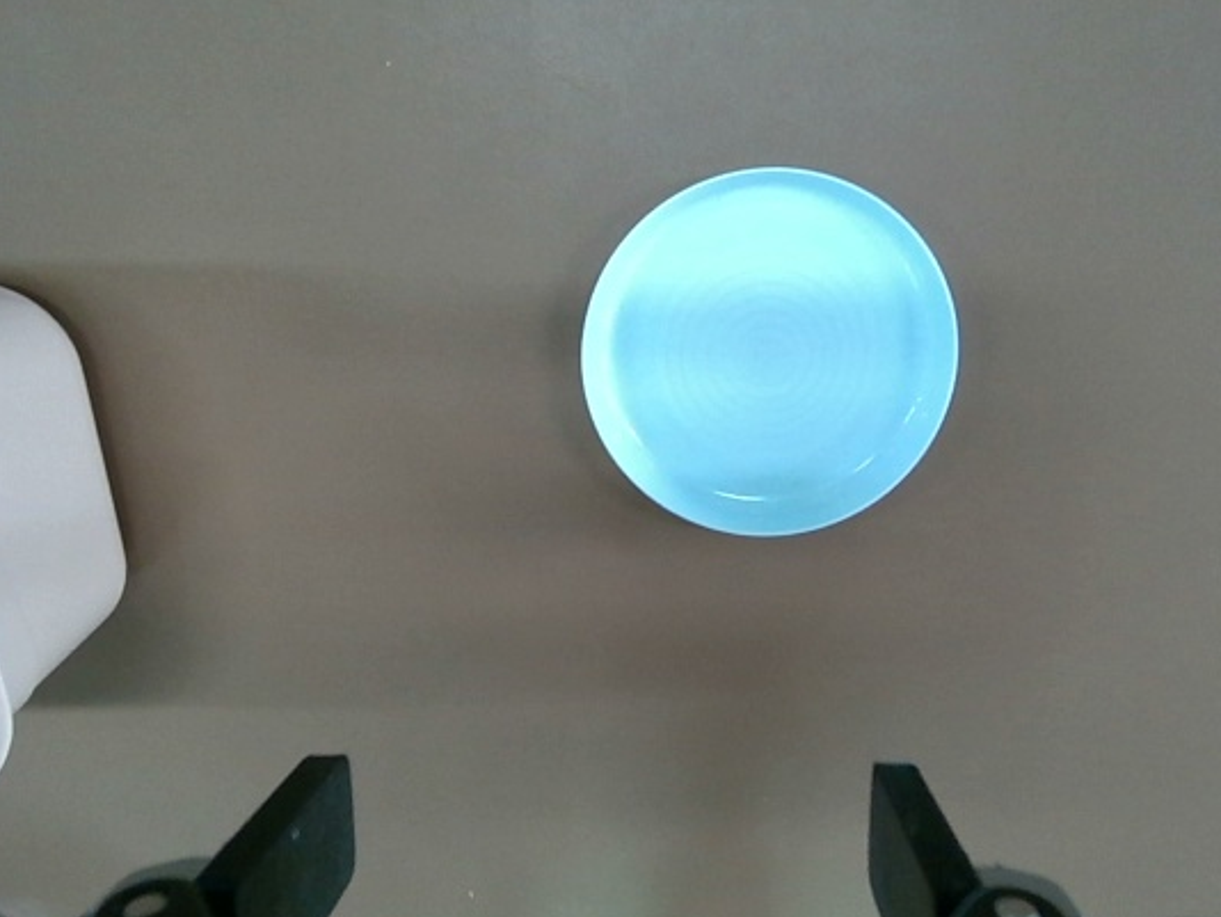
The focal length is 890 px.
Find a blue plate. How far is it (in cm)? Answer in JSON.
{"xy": [769, 346], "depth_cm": 44.6}
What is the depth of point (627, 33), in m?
0.40
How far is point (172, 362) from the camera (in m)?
0.46
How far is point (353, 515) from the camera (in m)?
0.49
